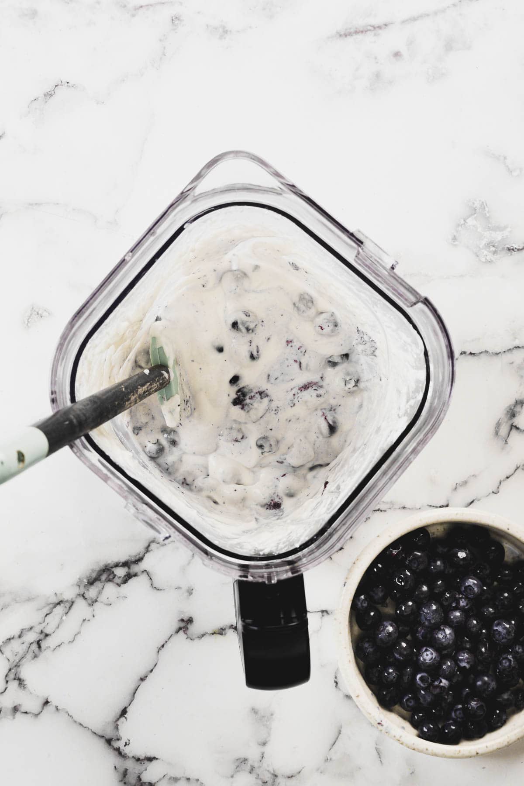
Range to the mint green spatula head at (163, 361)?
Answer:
50.5 centimeters
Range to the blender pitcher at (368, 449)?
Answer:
49.8 centimeters
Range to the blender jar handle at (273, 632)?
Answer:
45.8 centimeters
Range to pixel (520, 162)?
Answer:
55.1 centimeters
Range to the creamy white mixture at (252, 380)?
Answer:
52.2 centimeters
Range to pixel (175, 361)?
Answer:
51.2 centimeters
